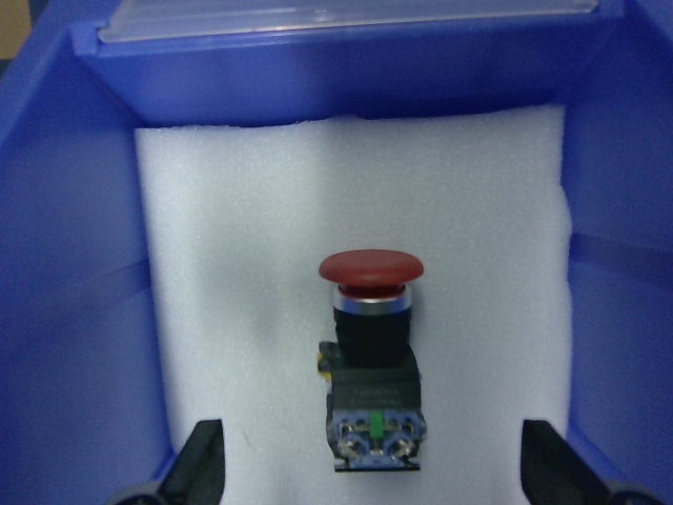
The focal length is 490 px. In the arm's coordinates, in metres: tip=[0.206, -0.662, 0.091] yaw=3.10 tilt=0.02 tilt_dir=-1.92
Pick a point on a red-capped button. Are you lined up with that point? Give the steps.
Red-capped button: at (371, 352)
Spot straight below the gripper: (373, 408)
Error right in the image ≈ 0.000 m
Error up in the image ≈ 0.020 m
Image right, in the arm's axes = (cos(yaw), sin(yaw)) = (cos(3.10), sin(3.10)) = (-0.999, 0.042)
Image up, in the arm's axes = (-sin(yaw), cos(yaw)) = (-0.042, -0.999)
Move = error right * image right + error up * image up = 0.000 * (-0.999, 0.042) + 0.020 * (-0.042, -0.999) = (-0.001, -0.020) m
New position = tip + move = (0.206, -0.662) + (-0.001, -0.020) = (0.205, -0.682) m
Length of the move = sqrt((-0.001)^2 + (-0.020)^2) = 0.02002 m
Lined up (within 0.02 m)? 0.02002 >= 0.02, so no
